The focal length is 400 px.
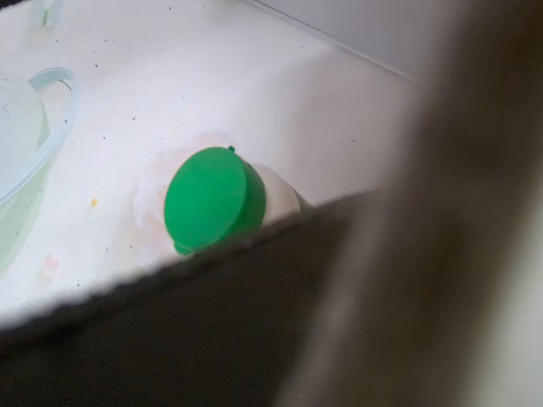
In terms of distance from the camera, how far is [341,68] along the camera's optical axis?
0.824ft

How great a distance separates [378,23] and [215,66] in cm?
13.0

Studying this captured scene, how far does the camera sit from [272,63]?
0.887 ft

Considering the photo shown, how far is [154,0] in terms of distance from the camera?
0.320m

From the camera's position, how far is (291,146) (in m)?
0.255

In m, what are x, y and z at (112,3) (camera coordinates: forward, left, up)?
(0.336, 0.130, 0.152)

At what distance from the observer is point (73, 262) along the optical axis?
305 mm

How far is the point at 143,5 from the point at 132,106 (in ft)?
0.257

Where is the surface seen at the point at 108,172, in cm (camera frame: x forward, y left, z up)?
(30.6, 12.3, 2.1)

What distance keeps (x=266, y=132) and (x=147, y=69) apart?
11.5 cm

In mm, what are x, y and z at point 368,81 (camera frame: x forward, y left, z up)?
(243, -60, 69)

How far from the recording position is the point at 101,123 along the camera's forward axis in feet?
1.042

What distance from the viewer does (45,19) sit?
14.24 inches

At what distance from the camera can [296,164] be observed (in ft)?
0.825

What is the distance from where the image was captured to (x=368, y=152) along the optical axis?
0.235 metres
